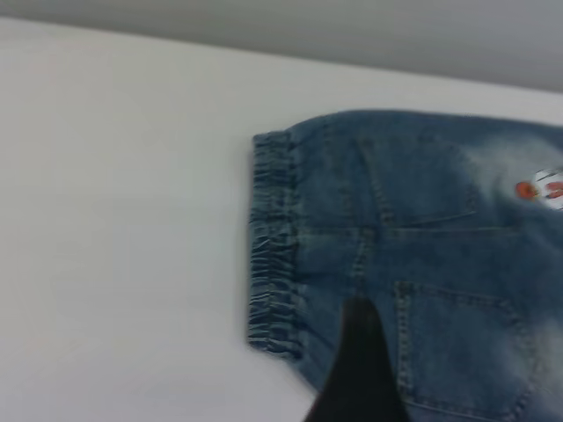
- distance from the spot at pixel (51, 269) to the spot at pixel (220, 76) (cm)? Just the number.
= 31.7
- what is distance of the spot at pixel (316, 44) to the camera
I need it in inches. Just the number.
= 30.2
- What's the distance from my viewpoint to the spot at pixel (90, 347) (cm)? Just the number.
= 46.0
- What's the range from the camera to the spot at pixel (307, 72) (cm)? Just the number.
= 71.1
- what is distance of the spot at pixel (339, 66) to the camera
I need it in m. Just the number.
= 0.730
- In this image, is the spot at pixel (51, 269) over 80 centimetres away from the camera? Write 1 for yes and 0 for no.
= 0
